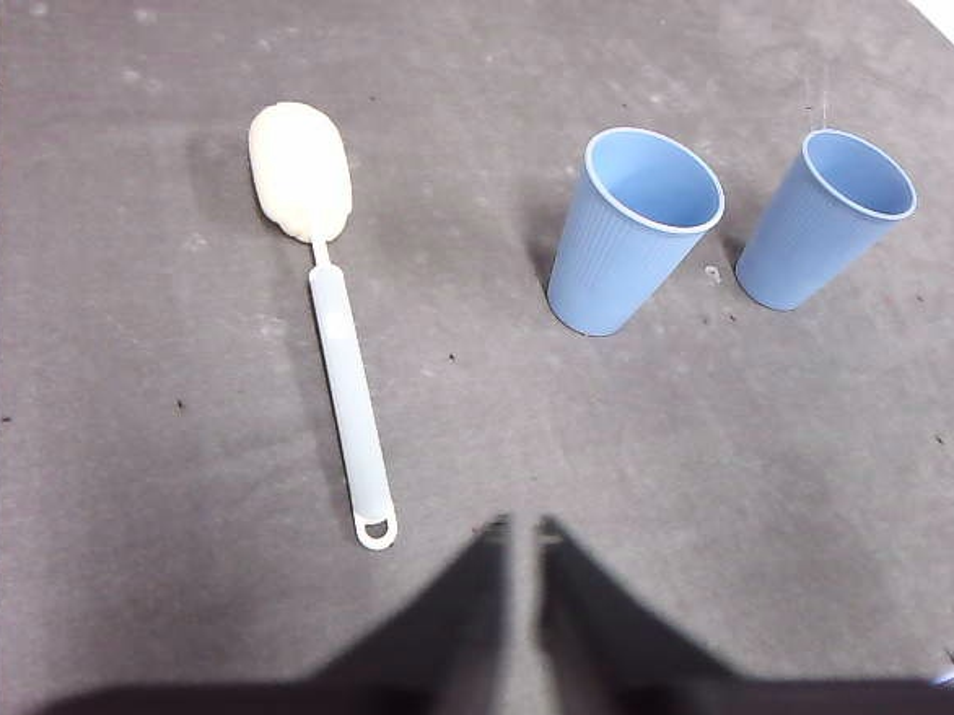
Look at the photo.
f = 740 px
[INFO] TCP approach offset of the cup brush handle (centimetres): 22.5
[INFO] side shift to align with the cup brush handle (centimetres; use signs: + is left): 8.4
